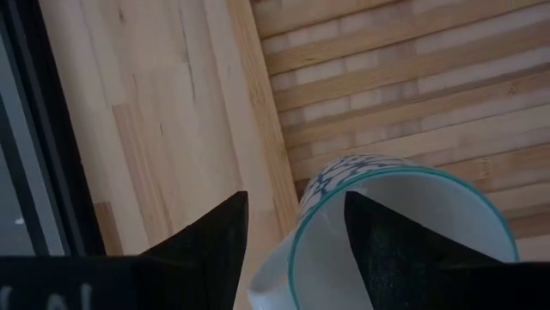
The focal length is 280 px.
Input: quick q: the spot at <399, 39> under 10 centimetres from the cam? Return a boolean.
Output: False
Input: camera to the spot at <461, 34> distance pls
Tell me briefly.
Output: That's 18.8 centimetres.
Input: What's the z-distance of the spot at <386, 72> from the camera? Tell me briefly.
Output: About 19.7 centimetres.
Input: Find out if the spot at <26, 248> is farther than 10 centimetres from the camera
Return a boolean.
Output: True
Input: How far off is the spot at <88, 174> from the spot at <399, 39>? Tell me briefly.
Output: Roughly 26.7 centimetres.
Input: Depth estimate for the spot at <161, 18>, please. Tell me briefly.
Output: The camera is 20.9 centimetres from the spot at <161, 18>.
